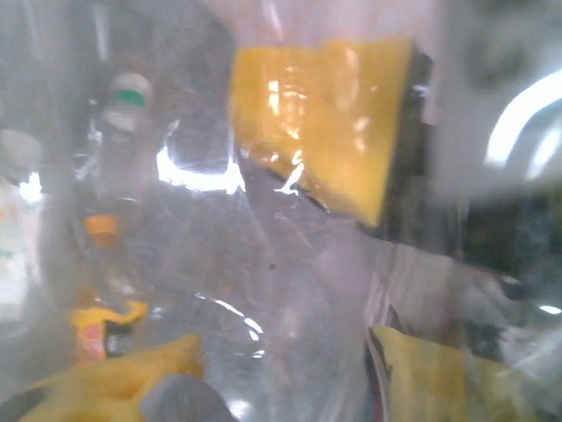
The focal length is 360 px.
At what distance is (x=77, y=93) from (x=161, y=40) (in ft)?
0.523

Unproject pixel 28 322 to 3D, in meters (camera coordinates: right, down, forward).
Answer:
(-0.168, 0.074, 0.237)

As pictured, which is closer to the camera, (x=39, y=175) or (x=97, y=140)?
(x=39, y=175)

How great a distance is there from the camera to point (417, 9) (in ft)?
1.599

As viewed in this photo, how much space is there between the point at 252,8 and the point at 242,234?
1.307 ft

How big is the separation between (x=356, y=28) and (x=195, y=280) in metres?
0.428

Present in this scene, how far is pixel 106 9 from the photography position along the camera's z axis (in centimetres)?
45.4

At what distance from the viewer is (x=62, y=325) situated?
9.79 inches

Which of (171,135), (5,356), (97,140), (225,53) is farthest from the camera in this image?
(225,53)

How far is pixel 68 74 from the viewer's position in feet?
1.264

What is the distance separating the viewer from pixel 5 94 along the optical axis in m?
0.338

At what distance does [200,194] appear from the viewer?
0.416 m

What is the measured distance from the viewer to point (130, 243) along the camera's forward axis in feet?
1.135

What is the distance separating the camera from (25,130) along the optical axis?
33.5 cm

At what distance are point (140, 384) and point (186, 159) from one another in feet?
1.240

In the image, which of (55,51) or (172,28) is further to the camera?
(172,28)

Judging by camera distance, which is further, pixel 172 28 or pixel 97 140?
pixel 172 28

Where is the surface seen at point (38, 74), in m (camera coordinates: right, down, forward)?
(-0.249, -0.141, 0.366)

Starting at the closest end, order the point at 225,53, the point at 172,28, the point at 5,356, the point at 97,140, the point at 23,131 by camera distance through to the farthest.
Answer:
1. the point at 5,356
2. the point at 23,131
3. the point at 97,140
4. the point at 172,28
5. the point at 225,53

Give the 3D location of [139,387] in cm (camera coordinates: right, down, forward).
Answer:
(-2.9, 3.6, 7.2)

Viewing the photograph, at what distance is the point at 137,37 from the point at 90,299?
0.358 metres

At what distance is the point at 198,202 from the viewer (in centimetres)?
41.2

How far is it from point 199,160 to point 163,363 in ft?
1.247
